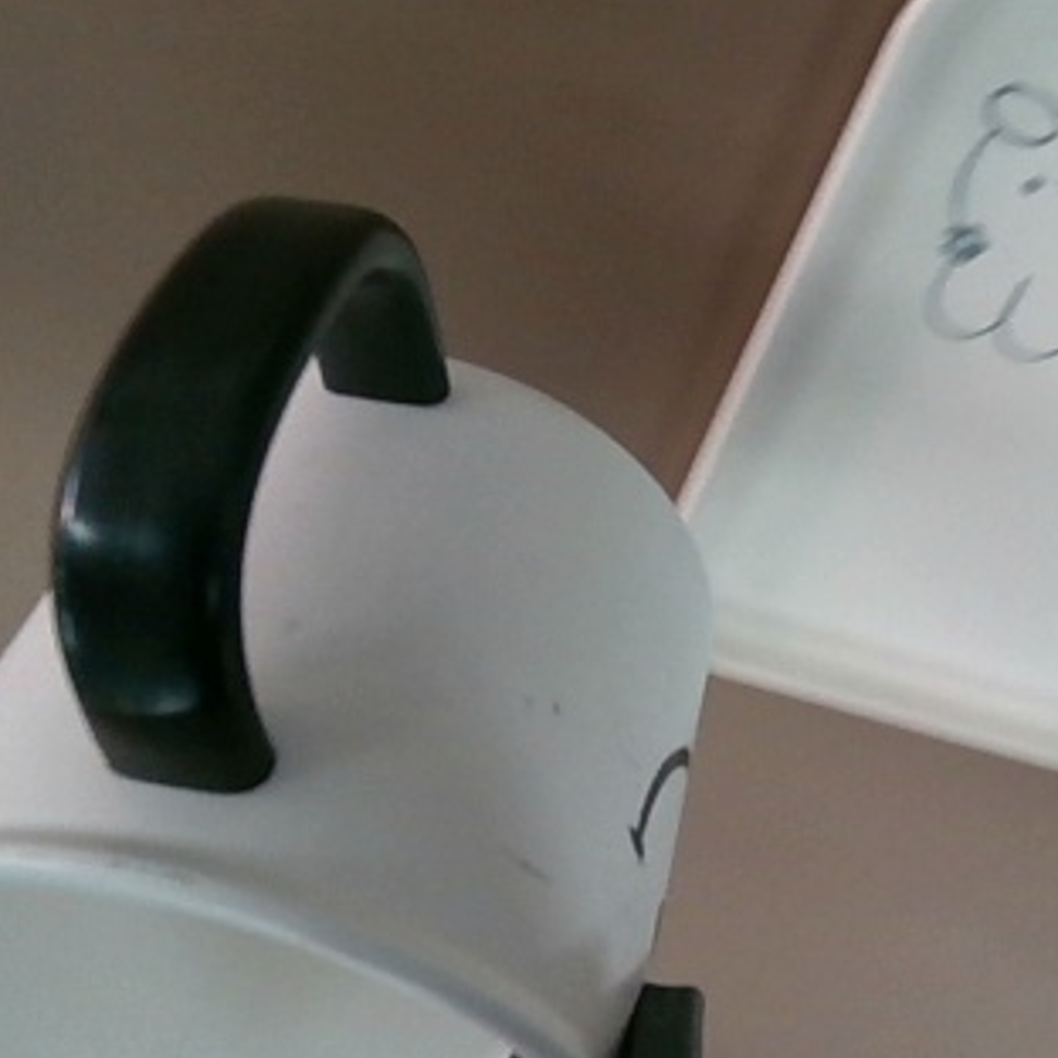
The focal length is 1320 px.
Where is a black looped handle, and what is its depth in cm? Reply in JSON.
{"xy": [286, 283], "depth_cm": 11.2}
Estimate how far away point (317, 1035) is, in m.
0.184
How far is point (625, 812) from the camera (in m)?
0.150
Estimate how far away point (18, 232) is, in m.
0.318
